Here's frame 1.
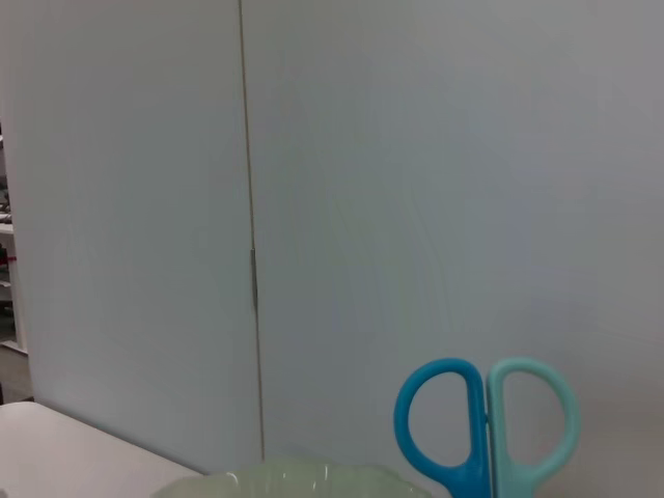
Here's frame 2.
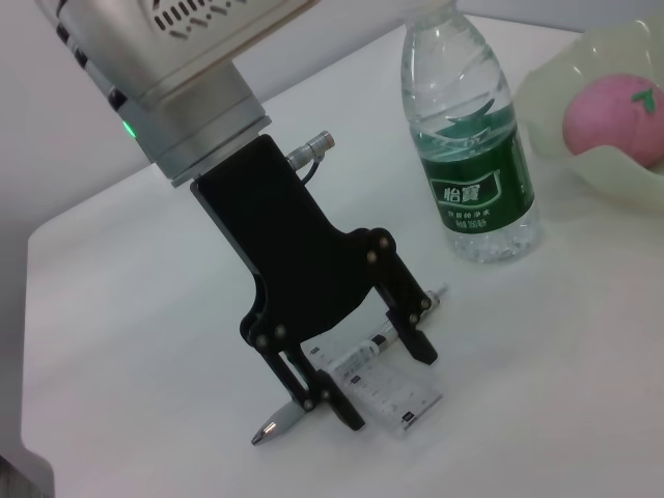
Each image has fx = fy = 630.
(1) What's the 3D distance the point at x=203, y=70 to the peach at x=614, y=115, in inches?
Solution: 10.9
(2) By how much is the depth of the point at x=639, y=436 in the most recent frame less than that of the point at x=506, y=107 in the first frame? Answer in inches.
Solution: 2.2
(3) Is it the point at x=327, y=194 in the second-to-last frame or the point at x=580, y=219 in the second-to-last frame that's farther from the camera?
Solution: point at x=327, y=194 in the second-to-last frame
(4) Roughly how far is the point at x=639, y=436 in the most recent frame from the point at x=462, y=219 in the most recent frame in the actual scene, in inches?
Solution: 6.2
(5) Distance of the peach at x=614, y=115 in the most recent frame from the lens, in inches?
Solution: 15.6
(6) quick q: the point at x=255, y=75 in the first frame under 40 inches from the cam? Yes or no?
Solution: Yes.
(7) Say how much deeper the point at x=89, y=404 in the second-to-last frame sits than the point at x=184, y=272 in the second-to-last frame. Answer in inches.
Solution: 5.6
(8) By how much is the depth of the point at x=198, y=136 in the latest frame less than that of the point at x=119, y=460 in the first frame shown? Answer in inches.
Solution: 13.3
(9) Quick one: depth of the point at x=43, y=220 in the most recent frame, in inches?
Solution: 30.9
